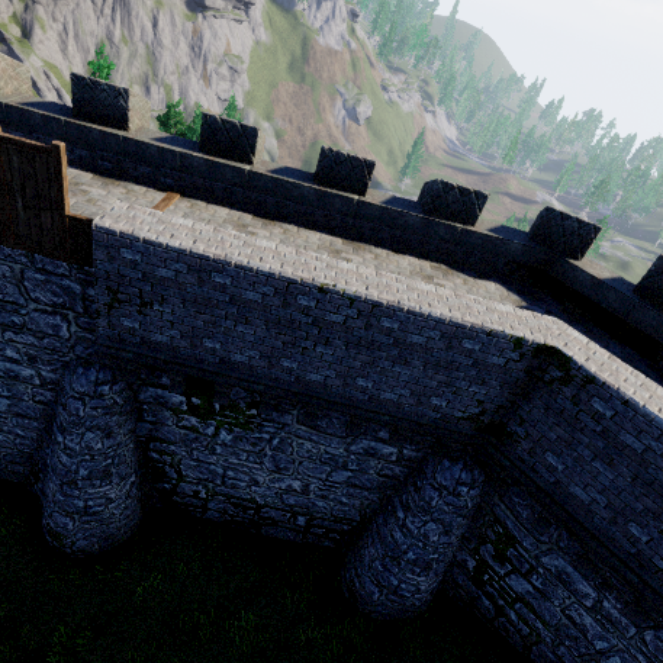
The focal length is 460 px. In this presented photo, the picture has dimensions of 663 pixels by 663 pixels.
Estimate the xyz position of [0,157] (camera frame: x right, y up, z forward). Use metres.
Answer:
(-5.36, 2.82, 7.26)

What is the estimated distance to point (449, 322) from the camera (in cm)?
809

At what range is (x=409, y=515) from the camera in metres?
11.1

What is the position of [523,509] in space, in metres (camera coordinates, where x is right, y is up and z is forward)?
(4.08, -3.79, 10.23)

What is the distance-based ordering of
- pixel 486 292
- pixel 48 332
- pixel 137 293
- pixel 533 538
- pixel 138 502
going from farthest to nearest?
pixel 138 502 → pixel 486 292 → pixel 533 538 → pixel 48 332 → pixel 137 293

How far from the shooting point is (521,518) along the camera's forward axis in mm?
10317

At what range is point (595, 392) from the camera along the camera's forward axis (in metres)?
7.94

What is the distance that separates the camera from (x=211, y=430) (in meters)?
11.1

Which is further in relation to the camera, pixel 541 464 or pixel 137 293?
pixel 541 464

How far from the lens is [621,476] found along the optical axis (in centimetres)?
802

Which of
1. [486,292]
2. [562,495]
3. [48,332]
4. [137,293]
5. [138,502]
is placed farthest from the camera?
[138,502]

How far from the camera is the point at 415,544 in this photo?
11076 millimetres

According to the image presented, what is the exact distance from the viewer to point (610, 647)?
31.5 feet

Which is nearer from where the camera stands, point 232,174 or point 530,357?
point 530,357

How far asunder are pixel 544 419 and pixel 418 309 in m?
3.25

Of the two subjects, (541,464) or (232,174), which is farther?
(232,174)

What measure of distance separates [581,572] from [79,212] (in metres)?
12.4

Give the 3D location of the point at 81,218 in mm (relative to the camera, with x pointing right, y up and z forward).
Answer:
(-4320, 1967, 7841)

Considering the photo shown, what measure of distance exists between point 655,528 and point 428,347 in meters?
4.62

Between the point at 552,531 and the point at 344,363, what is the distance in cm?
561

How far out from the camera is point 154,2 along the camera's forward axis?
7386 cm

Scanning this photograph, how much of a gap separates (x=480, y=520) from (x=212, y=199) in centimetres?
1001

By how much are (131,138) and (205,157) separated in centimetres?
172
